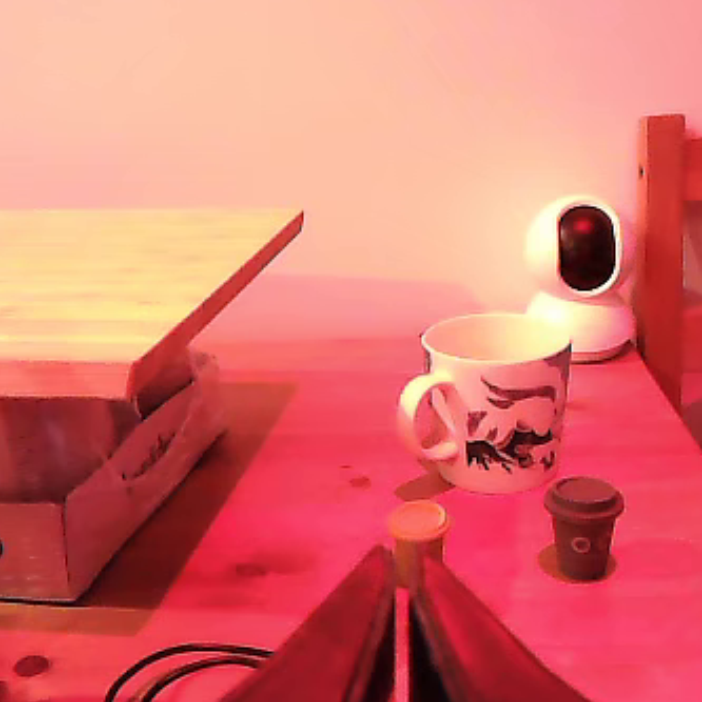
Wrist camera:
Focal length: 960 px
true width of the handle	3.9 cm.
the handle depth (from camera)	54.8 cm.
